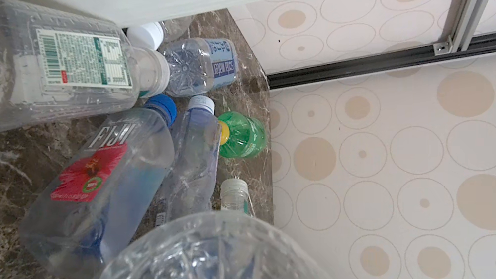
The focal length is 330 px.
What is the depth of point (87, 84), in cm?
18.8
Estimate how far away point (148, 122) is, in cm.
26.0
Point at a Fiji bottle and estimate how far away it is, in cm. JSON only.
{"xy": [100, 192], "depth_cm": 19.9}
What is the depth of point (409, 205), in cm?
72.9
